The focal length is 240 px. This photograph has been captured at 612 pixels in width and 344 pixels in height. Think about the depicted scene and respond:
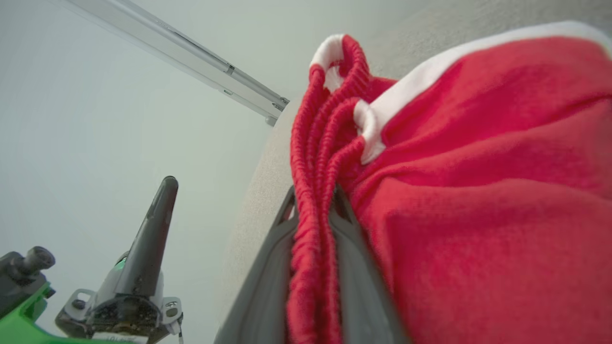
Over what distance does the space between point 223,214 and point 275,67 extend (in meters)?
0.670

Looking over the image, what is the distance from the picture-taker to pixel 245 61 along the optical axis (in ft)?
3.190

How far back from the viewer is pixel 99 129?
2.879 ft

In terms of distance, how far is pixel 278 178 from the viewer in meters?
0.372

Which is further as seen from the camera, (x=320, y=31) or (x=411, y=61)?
(x=320, y=31)

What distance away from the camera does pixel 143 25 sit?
0.912 meters

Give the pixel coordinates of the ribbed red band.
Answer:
(311, 157)

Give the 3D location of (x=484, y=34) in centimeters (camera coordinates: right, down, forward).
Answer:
(14.4, -11.0, 18.2)

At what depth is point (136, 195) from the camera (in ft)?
3.033

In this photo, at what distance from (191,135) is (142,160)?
21.1 centimetres

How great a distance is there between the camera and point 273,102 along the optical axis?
1.182 meters

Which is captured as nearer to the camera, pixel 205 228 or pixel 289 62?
pixel 289 62

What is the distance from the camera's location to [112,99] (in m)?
0.893

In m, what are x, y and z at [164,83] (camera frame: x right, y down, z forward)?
(-0.585, -0.366, 0.975)

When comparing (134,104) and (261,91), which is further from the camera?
(261,91)

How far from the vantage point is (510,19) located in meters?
0.168

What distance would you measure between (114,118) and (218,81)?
43.9cm

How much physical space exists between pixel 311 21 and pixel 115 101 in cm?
80.6
